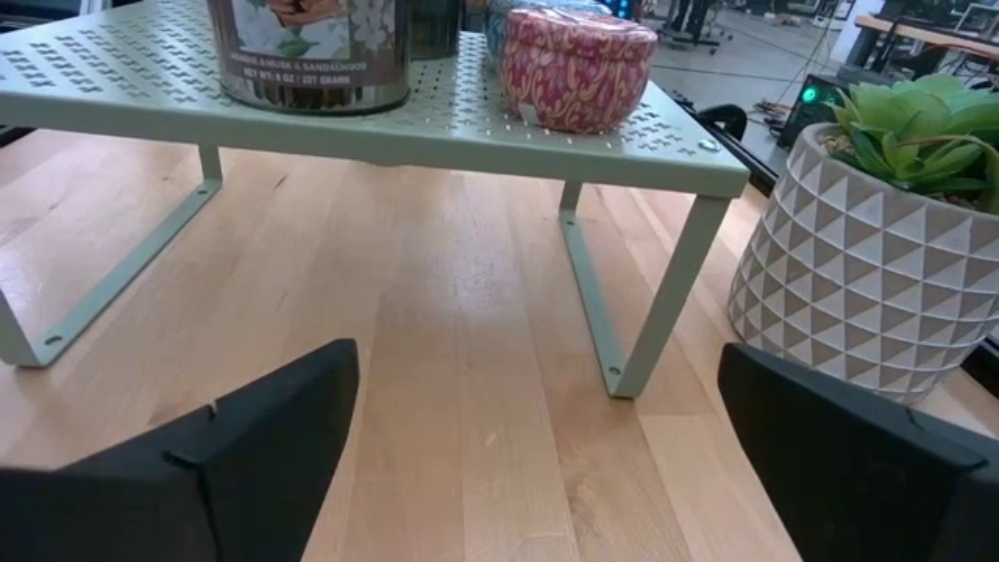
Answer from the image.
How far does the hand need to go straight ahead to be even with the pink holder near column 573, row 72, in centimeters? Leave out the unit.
10.7
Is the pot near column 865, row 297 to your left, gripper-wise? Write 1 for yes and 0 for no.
0
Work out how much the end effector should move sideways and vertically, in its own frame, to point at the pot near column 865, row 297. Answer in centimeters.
right by 17.6, down by 4.1
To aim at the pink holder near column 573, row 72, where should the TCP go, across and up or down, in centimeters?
right by 1.7, up by 6.3
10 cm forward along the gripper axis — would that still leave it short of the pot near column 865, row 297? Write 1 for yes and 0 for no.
1
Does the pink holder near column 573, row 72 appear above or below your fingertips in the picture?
above
